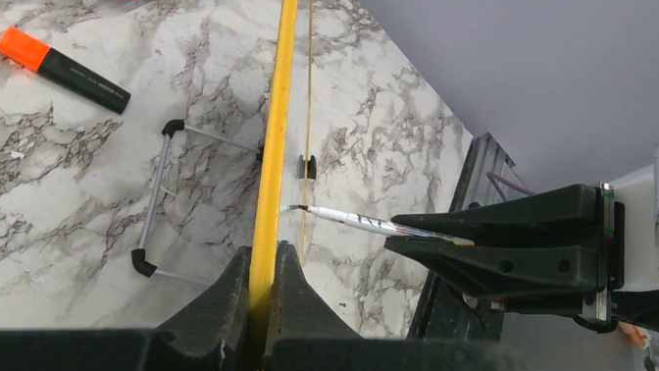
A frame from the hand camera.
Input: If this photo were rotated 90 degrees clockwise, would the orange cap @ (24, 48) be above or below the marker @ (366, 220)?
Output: Above
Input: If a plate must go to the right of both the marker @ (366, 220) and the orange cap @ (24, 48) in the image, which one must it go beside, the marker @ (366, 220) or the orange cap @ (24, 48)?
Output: The marker
